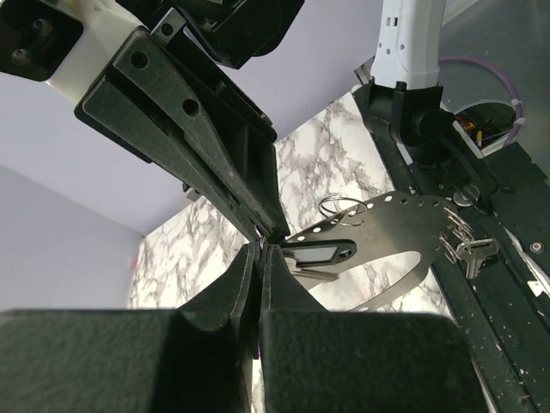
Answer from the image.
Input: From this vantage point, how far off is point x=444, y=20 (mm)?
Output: About 599mm.
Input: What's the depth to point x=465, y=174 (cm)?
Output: About 43.1cm.
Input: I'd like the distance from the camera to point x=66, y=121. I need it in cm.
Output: About 71.3cm.
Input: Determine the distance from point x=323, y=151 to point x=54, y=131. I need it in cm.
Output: About 58.3cm.
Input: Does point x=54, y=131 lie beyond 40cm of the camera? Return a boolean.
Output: True
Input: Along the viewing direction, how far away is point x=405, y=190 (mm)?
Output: About 497mm.
